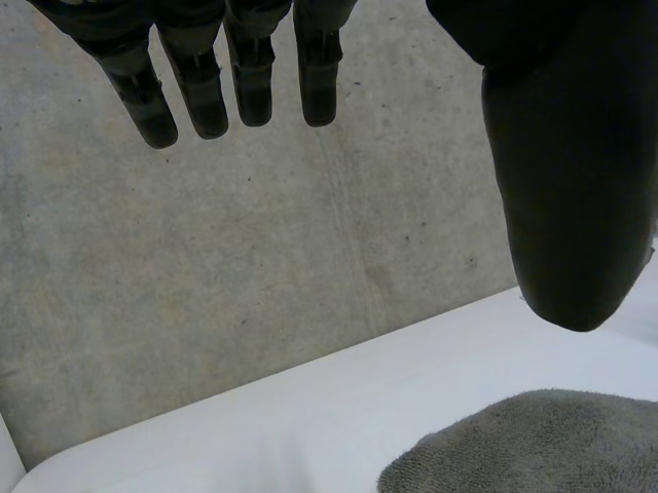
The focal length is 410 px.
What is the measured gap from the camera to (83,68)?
567 millimetres

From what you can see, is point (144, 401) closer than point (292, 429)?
No

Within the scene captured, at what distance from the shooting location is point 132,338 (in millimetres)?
614

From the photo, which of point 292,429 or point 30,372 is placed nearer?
point 292,429

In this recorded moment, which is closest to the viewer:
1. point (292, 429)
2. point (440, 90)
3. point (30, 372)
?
point (292, 429)

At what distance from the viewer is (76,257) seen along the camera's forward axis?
585 mm

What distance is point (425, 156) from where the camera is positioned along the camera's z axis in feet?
2.31

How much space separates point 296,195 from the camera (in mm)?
655

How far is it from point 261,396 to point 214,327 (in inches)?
5.24

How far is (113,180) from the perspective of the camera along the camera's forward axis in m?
0.59

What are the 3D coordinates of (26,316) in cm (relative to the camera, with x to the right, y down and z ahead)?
(-43.8, 9.7, 57.7)

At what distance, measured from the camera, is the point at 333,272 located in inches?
26.87

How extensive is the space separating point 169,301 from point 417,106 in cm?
52.1

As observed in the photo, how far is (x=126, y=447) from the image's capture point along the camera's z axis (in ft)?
1.84

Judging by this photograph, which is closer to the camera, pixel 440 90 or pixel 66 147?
pixel 66 147

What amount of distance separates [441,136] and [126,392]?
2.188ft

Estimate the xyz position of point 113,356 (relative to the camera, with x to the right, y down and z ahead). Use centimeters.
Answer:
(-32.9, 16.3, 61.0)

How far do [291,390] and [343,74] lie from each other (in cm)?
50.5

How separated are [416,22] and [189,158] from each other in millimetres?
441

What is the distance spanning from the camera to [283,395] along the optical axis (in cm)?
58.9

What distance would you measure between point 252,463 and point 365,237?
383 millimetres

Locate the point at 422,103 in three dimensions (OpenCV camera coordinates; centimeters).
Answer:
(15.8, -25.3, 69.2)

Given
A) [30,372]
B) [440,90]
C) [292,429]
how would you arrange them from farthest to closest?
[440,90] → [30,372] → [292,429]
